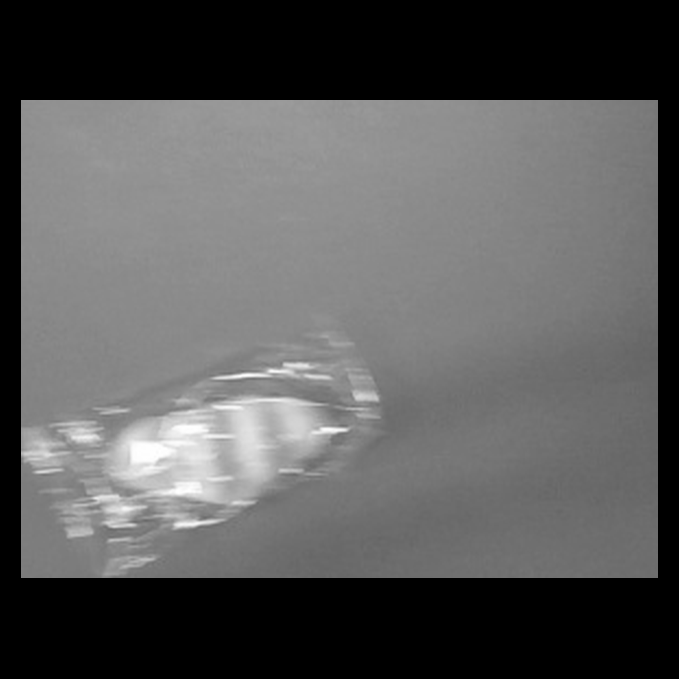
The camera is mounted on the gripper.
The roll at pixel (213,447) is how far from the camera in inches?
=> 19.9 in.
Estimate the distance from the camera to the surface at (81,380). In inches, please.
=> 20.7 in.
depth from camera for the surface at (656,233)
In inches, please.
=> 20.7 in.
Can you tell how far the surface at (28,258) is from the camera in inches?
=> 20.5 in.
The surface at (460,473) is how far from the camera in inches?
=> 21.1 in.
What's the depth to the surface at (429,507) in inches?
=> 21.1 in.
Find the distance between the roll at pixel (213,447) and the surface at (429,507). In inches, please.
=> 5.6 in.
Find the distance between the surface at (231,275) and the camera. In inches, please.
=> 20.6 in.
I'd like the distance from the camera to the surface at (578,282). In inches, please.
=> 20.8 in.
